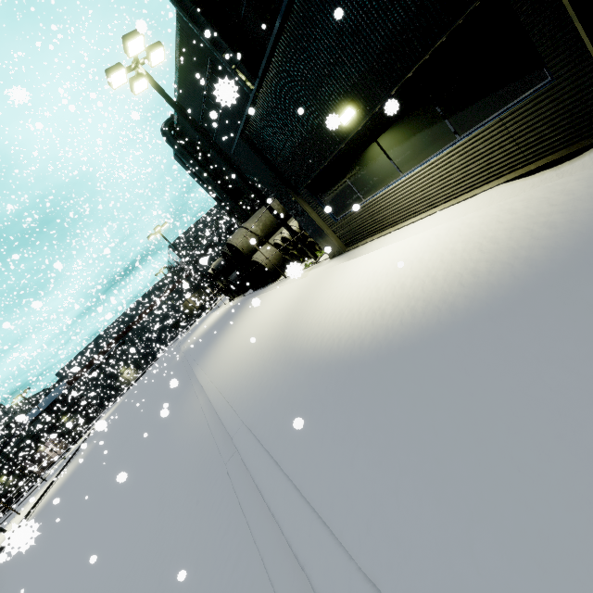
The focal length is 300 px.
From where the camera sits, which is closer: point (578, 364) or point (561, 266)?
point (578, 364)

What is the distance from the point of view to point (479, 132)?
5262 millimetres

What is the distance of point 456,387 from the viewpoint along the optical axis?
2.73 m

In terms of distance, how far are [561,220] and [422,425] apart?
2.79 meters

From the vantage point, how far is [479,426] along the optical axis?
2309 mm

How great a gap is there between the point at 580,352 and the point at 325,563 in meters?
2.52

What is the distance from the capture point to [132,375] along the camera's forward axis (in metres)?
59.7

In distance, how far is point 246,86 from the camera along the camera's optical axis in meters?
16.6

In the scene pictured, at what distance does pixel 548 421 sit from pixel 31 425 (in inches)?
2900

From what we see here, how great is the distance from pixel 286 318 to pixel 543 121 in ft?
22.6

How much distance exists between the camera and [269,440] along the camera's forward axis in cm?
441

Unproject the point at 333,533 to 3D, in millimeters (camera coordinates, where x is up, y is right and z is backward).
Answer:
(-2027, 313, -2539)

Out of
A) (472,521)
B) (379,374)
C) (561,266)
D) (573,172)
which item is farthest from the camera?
(573,172)

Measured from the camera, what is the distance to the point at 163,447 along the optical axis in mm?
9320

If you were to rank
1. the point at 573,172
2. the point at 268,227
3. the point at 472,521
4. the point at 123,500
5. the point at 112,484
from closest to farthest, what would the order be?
the point at 472,521
the point at 573,172
the point at 123,500
the point at 112,484
the point at 268,227

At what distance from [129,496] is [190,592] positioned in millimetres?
6002

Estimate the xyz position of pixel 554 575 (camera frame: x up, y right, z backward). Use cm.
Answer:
(-140, 129, -149)

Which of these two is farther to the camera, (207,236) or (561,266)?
(207,236)

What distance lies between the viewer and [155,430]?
39.8 ft

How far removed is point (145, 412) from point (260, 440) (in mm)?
16041

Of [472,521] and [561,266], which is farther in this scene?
[561,266]

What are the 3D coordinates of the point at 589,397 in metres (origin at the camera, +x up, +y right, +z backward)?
(-0.65, 1.91, -1.93)

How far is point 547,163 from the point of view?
15.7 feet
